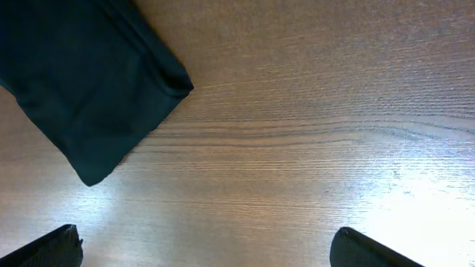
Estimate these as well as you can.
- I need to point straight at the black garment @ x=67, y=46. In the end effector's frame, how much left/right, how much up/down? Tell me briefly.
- Shift 0.166 metres to the left and 0.041 metres up.
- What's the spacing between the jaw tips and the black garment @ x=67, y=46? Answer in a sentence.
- From the end effector fingertips to the black garment @ x=67, y=46 it is 0.313 metres.
